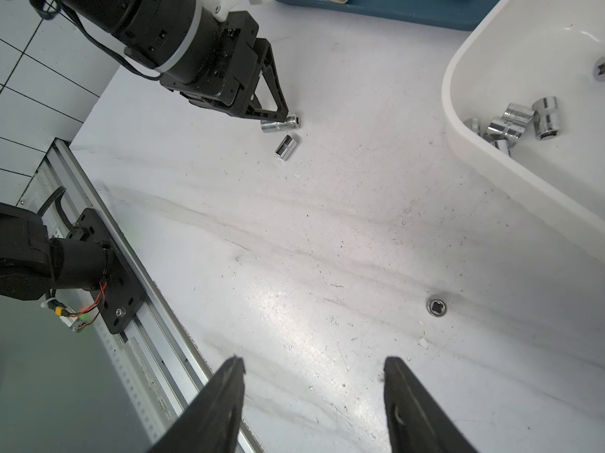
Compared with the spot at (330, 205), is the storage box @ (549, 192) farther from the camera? No.
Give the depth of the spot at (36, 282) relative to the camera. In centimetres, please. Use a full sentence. Looking through the camera, the spot at (36, 282) is about 30.5 cm away.
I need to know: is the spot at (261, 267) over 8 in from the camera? Yes.
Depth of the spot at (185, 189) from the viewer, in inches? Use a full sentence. In this image, the depth of the spot at (185, 189) is roughly 14.4 in.
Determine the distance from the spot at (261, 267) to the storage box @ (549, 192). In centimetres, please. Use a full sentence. The straight-line distance between the spot at (261, 267) and the storage box @ (549, 192) is 25.6 cm.
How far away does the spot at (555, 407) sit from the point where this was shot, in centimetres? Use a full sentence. The estimated depth of the spot at (555, 407) from the camera is 17.8 cm.
